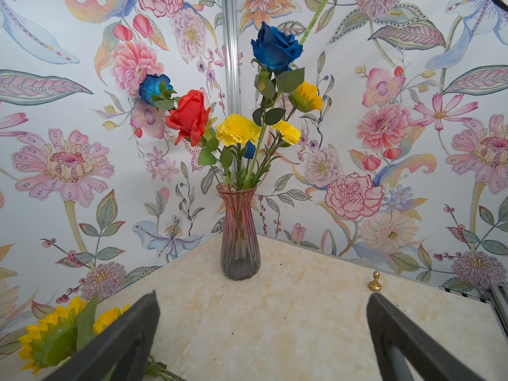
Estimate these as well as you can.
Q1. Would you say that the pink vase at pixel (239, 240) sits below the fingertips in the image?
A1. no

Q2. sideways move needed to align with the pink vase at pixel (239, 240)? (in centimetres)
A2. 5.6 centimetres left

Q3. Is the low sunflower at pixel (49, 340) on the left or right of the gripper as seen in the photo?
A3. left

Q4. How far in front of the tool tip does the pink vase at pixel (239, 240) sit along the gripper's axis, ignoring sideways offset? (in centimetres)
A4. around 33.4 centimetres

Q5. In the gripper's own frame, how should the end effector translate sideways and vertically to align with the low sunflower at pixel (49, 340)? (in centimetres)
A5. 28.7 centimetres left; 21.4 centimetres down

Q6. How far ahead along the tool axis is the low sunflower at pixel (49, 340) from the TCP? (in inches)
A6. around 4.1 inches

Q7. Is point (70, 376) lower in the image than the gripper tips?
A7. yes

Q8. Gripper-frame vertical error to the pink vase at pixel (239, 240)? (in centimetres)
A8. 24.8 centimetres down

